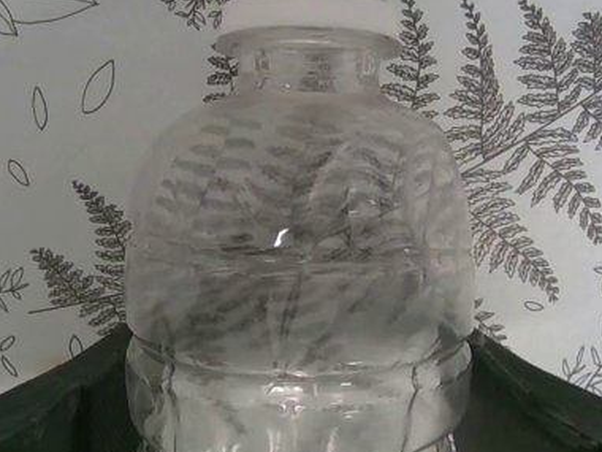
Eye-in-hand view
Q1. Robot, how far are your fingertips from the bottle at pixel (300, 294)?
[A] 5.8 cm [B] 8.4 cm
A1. [A]

